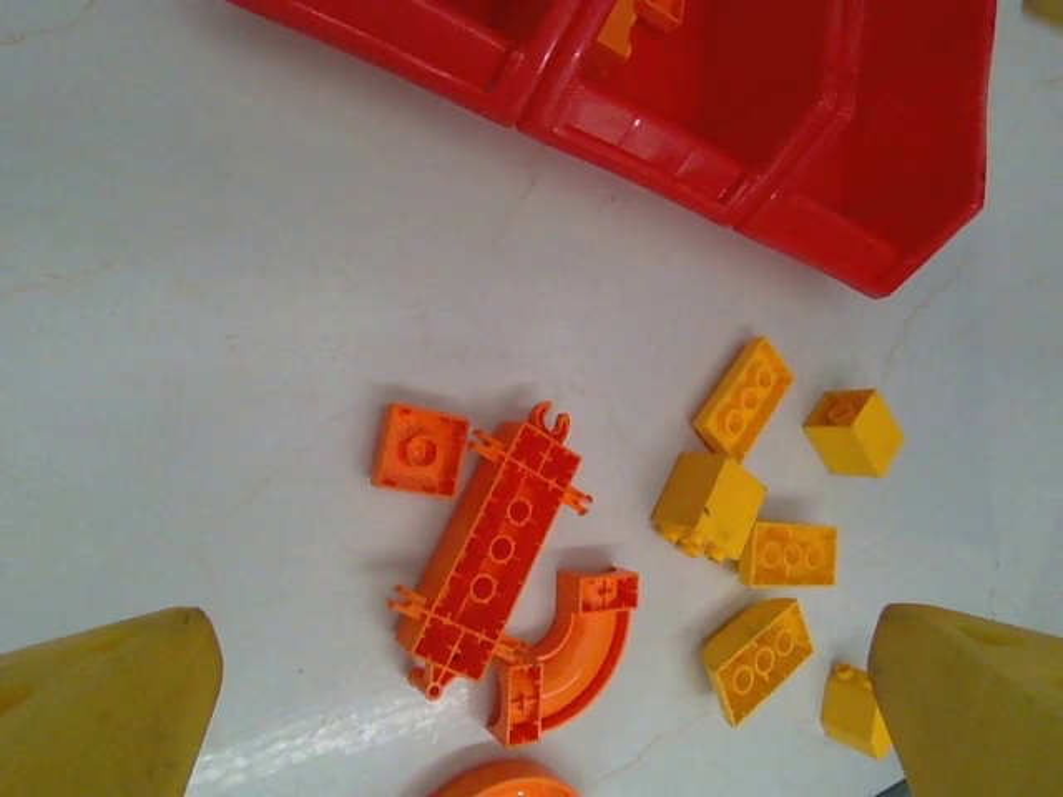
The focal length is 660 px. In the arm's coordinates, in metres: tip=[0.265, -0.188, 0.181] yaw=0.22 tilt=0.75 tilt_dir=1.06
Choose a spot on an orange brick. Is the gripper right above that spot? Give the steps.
Orange brick: pixel (620, 29)
Where the gripper would land: (303, 531)
Offset right in the picture ≈ 0.117 m
Offset up in the picture ≈ 0.204 m
Picture right, in the arm's axes = (cos(yaw), sin(yaw)) = (cos(0.22), sin(0.22)) = (0.976, 0.218)
Picture up, in the arm's axes = (-sin(yaw), cos(yaw)) = (-0.218, 0.976)
Move = offset right · picture right + offset up · picture up = 0.117 · (0.976, 0.218) + 0.204 · (-0.218, 0.976) = (0.070, 0.225) m
New position = tip + move = (0.265, -0.188) + (0.070, 0.225) = (0.335, 0.037) m
Distance to move = √(0.070² + 0.225²) = 0.236 m
Lined up (within 0.02 m)? 0.236 ≥ 0.02, so no
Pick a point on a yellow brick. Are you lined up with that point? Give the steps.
Yellow brick: pixel (847, 708)
Where the gripper would land: (303, 531)
Offset right in the picture ≈ 0.286 m
Offset up in the picture ≈ -0.117 m
Picture right, in the arm's axes = (cos(yaw), sin(yaw)) = (cos(0.22), sin(0.22)) = (0.976, 0.218)
Picture up, in the arm's axes = (-sin(yaw), cos(yaw)) = (-0.218, 0.976)
Move = offset right · picture right + offset up · picture up = 0.286 · (0.976, 0.218) + (-0.117) · (-0.218, 0.976) = (0.305, -0.052) m
New position = tip + move = (0.265, -0.188) + (0.305, -0.052) = (0.570, -0.240) m
Distance to move = √(0.305² + (-0.052)²) = 0.309 m
Lined up (within 0.02 m)? 0.309 ≥ 0.02, so no
